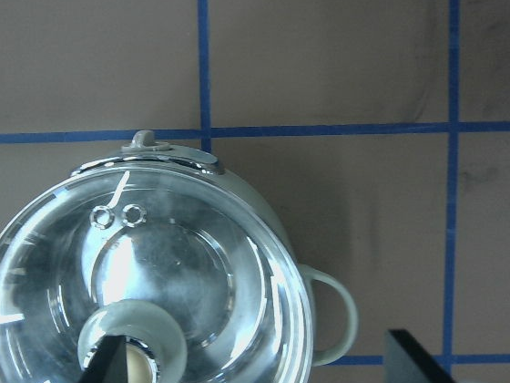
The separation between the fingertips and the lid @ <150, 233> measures 23cm.
